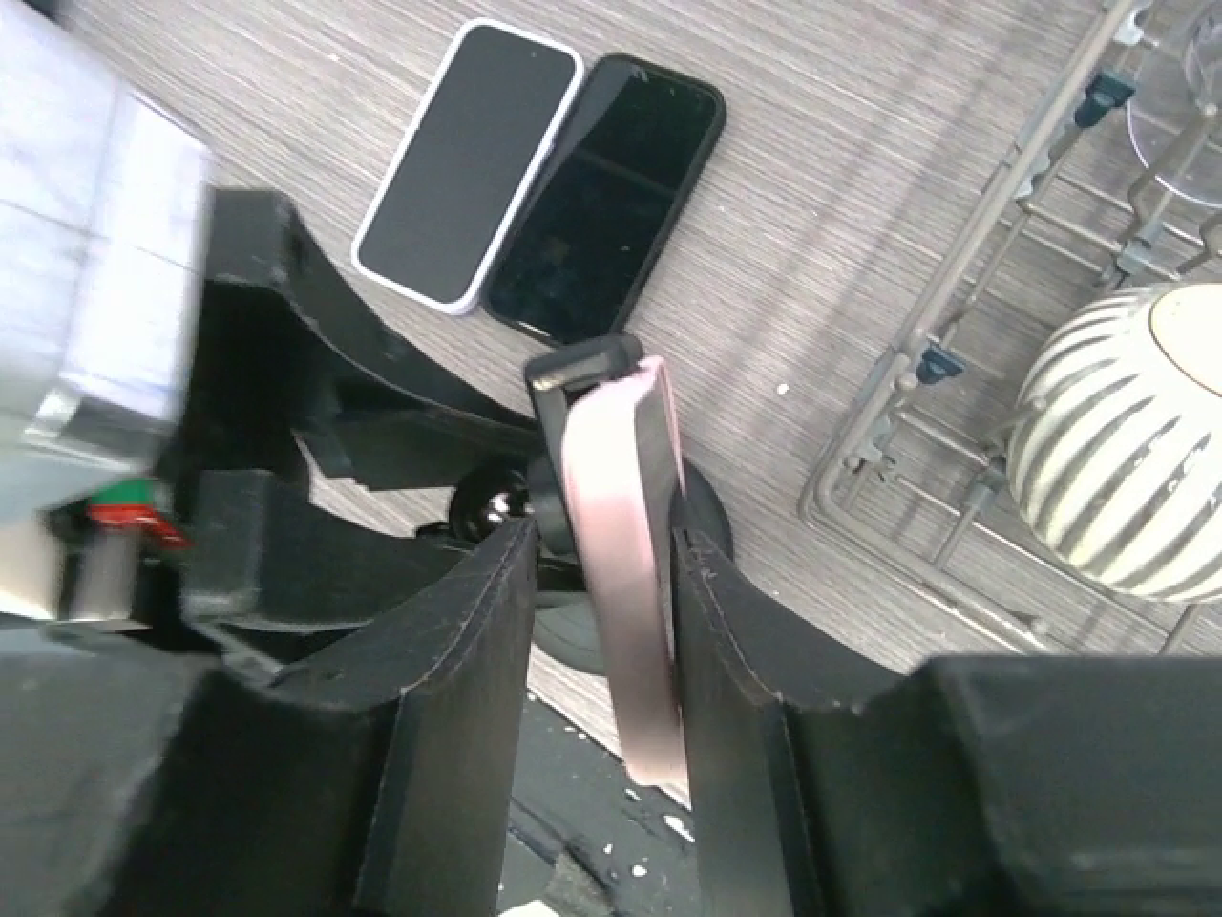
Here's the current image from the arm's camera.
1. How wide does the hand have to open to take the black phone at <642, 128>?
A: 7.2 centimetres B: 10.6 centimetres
A
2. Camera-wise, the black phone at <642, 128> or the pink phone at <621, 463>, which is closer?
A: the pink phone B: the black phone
A
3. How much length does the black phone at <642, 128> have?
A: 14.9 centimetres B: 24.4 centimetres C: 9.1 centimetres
A
